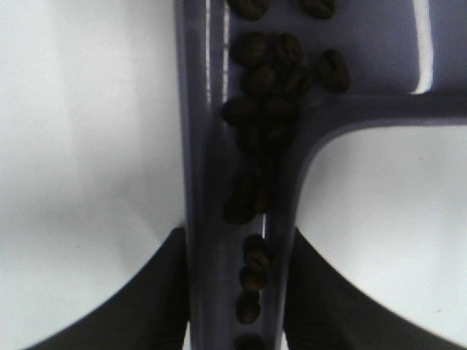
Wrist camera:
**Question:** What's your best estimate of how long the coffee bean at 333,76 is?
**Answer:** 1.2 cm.

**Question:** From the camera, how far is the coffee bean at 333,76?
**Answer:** 9.6 cm.

